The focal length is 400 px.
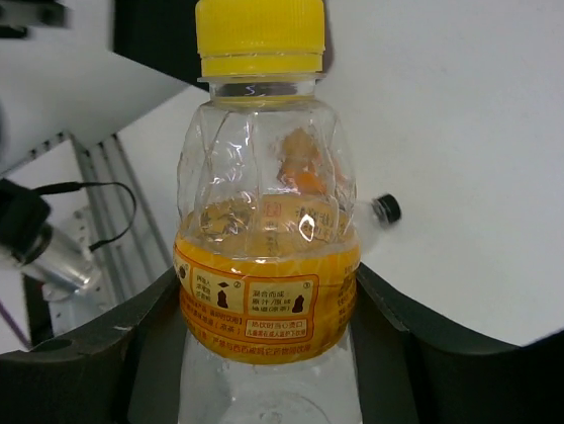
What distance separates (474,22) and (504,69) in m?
0.114

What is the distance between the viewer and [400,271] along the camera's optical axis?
413 millimetres

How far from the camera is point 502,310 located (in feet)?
1.199

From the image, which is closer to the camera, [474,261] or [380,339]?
[380,339]

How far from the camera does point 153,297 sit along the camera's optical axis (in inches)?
4.22

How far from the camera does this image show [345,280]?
0.108 m

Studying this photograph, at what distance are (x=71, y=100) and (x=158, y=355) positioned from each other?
2.566 ft

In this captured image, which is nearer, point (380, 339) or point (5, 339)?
point (380, 339)

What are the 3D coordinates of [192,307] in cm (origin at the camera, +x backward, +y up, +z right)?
(-11.1, -2.7, -2.5)

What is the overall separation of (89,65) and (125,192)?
286 millimetres

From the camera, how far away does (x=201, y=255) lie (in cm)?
10.5

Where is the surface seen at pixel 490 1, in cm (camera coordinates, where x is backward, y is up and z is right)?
(-60.4, 32.1, 31.9)

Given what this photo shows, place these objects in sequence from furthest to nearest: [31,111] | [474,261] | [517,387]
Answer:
[31,111]
[474,261]
[517,387]

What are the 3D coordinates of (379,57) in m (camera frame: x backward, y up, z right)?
(-0.606, 0.237, 0.149)

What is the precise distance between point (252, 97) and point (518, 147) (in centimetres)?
44.8

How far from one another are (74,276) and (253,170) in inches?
19.04

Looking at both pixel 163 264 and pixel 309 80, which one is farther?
pixel 163 264

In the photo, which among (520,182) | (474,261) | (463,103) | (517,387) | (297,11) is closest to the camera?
(517,387)

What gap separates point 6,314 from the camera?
53.8 cm

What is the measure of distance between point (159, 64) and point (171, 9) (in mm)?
24

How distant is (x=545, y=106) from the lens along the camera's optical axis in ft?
1.550

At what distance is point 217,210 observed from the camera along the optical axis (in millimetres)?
107

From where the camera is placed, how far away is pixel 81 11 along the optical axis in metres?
0.654
